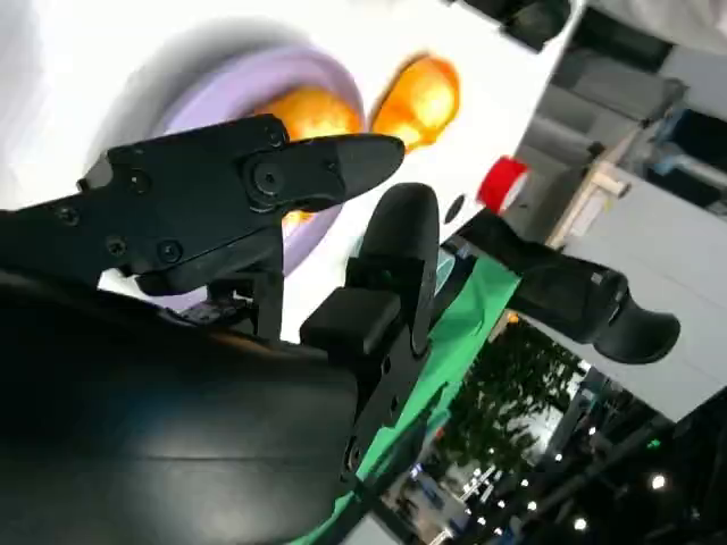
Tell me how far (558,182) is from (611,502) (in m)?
3.989

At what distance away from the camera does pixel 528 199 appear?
1944 millimetres

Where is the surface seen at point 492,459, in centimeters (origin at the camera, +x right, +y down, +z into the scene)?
(128.3, 182.8, 442.1)

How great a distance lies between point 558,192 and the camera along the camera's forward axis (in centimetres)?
188.3

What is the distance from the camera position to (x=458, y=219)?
78.4 centimetres

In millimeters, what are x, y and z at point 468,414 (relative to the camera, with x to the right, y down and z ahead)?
(1041, 1380, 4420)

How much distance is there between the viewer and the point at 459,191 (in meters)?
0.693

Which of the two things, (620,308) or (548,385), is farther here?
(548,385)

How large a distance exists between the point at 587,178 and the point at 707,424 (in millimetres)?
3569

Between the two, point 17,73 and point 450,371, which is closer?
point 17,73

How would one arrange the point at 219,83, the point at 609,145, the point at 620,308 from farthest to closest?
1. the point at 609,145
2. the point at 620,308
3. the point at 219,83

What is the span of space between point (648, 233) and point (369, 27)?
2.011 m

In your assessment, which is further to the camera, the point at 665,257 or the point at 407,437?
the point at 665,257

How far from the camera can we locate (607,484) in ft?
14.480

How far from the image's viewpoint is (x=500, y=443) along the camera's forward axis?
4.405 meters

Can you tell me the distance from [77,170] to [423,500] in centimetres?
494.6

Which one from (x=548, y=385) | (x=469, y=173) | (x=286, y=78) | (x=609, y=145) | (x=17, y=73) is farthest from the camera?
(x=548, y=385)

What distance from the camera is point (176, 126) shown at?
0.206 metres

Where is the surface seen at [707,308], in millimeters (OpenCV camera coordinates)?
(1486, 138, 1907)

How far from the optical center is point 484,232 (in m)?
1.566

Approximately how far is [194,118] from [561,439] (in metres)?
5.209

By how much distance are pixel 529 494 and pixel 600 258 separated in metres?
3.591

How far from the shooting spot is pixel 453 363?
114.1cm
